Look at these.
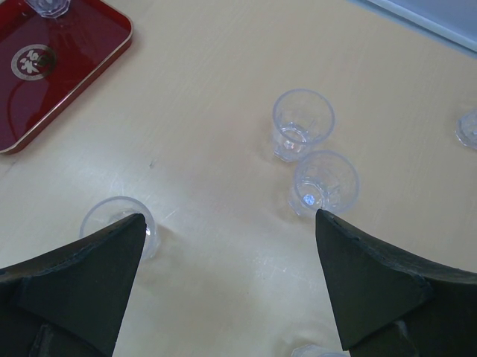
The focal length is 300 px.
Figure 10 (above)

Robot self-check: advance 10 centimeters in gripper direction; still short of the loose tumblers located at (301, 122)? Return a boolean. true
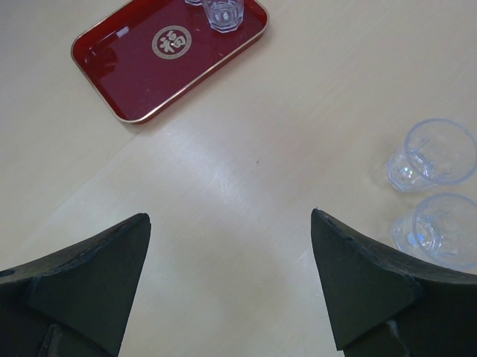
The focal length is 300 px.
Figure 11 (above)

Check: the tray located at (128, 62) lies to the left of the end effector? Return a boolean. true
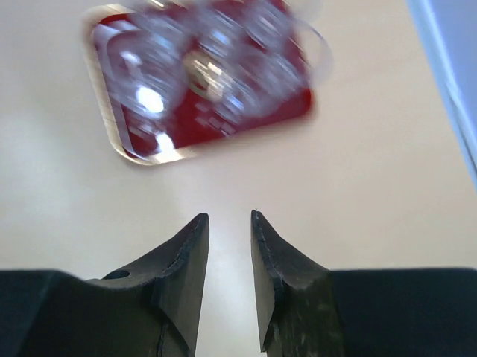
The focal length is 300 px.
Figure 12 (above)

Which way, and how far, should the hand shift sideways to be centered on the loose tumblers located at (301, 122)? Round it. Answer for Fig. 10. 8 centimeters right
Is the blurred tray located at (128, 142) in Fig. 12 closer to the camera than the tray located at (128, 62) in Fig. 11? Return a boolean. true
